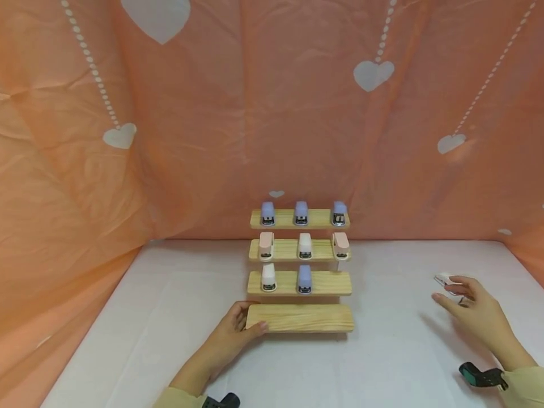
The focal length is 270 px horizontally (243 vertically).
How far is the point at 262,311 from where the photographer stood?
51.7 cm

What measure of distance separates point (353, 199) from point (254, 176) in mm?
224

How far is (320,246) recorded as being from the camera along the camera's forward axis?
0.539 metres

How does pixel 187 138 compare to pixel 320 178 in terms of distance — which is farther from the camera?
pixel 320 178

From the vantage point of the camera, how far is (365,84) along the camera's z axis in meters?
0.376

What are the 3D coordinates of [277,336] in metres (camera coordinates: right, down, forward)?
(0.011, 0.282, 0.514)

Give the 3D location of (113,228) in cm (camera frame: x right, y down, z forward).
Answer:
(-30.2, 5.3, 54.6)

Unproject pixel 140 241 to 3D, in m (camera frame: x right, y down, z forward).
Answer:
(-0.317, 0.102, 0.681)

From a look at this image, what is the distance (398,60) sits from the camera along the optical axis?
36.0 cm

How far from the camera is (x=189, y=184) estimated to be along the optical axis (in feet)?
1.788

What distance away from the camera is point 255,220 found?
0.544m

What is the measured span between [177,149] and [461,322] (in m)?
0.614

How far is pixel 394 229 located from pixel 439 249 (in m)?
0.149

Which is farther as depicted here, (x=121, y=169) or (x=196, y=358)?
(x=121, y=169)

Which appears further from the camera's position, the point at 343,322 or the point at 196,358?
the point at 343,322

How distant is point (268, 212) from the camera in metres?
0.530

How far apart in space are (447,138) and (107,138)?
0.591m

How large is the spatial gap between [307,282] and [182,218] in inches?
12.61

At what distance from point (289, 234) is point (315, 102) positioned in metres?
0.303

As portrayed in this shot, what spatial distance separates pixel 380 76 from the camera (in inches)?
14.48

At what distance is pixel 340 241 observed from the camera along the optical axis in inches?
19.50
